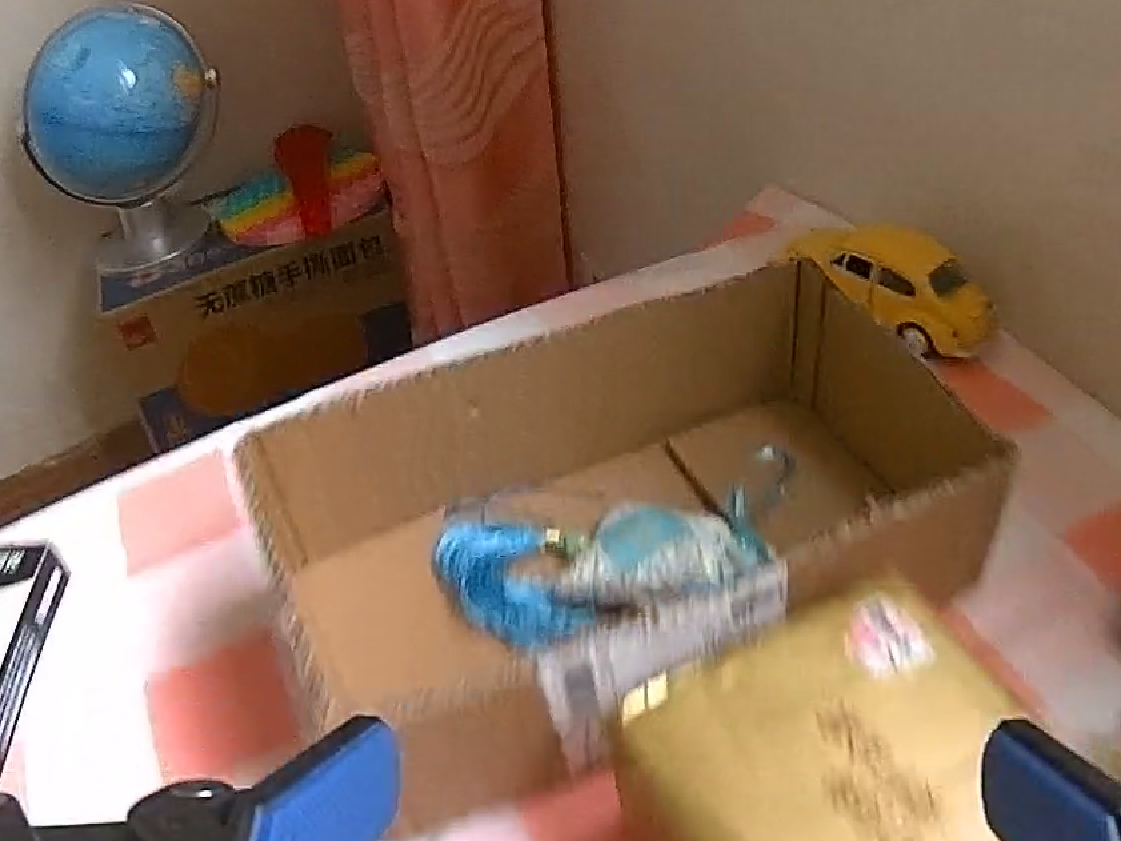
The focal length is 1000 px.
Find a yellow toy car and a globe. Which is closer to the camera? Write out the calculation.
Yellow toy car: at (905, 276), depth: about 45.4 cm
Globe: at (113, 96), depth: about 80.8 cm
Compare the depths: 45.4 < 80.8
Closer to the camera: yellow toy car
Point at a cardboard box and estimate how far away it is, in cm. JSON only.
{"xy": [647, 403], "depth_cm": 40.1}
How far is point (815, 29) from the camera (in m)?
0.522
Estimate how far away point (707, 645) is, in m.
0.282
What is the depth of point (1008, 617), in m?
0.349
